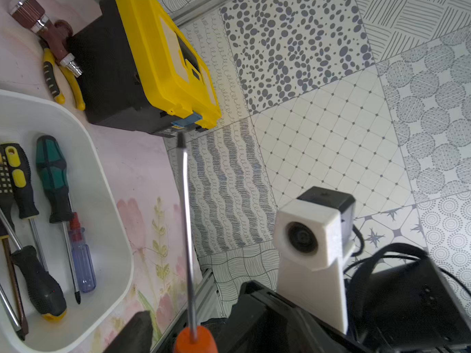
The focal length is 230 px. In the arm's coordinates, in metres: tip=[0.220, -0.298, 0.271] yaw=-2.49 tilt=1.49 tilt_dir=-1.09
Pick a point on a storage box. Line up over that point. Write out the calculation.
Storage box: at (3, 114)
Where the gripper would land: left of the image
Gap right in the image: about -0.111 m, ignoring height (the point only appears right of the landing spot because of the viewpoint)
Gap up in the image: about 0.203 m
Image right, in the arm's axes = (cos(yaw), sin(yaw)) = (cos(-2.49), sin(-2.49)) = (-0.795, -0.606)
Image up, in the arm's axes = (-sin(yaw), cos(yaw)) = (0.606, -0.795)
Move = gap right * image right + gap up * image up = -0.111 * (-0.795, -0.606) + 0.203 * (0.606, -0.795) = (0.211, -0.094) m
New position = tip + move = (0.220, -0.298) + (0.211, -0.094) = (0.431, -0.392) m
Distance to move = sqrt(0.211^2 + (-0.094)^2) = 0.231 m
Lined up already (within 0.02 m)? 0.231 >= 0.02, so no
